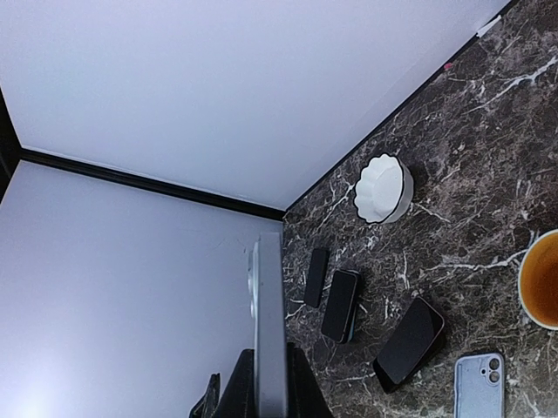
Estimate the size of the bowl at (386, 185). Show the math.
Real size ≈ 13.0 cm
Edge pixels: (380, 223), (388, 155)
Size in the image = √((388 - 380)² + (223 - 155)²) = 68 px
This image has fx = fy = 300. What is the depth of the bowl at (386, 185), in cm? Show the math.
Distance from the camera = focal length × real size / size in the image = 300 × 13.0 / 68 = 57.4 cm
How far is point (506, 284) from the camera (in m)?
0.302
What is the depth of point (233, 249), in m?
0.949
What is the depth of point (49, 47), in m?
0.452
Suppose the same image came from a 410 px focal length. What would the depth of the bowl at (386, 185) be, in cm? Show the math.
Distance from the camera = focal length × real size / size in the image = 410 × 13.0 / 68 = 78.4 cm
